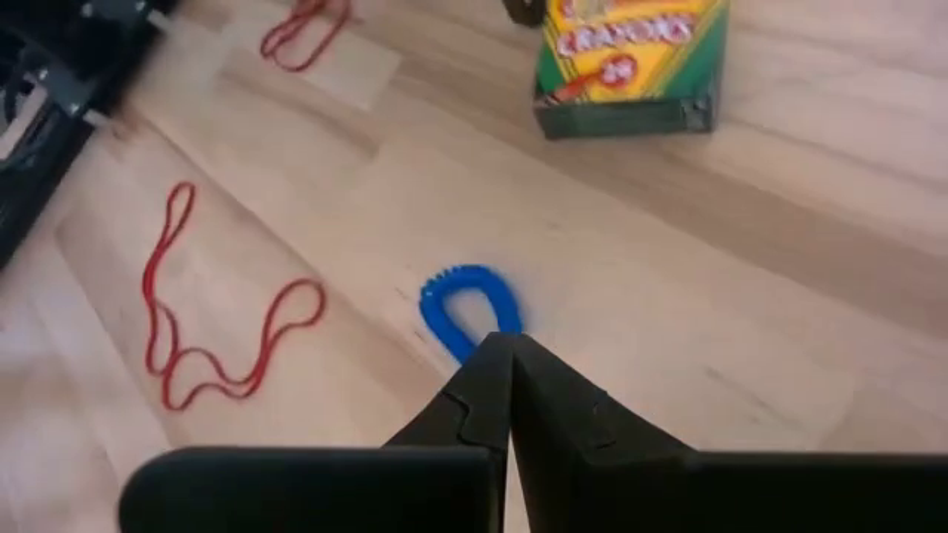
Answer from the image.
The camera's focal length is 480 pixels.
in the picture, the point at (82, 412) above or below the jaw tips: below
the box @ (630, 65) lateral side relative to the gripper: right
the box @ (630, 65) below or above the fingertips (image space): above
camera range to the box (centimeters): 19.0
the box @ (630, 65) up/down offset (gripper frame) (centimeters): up by 6.5
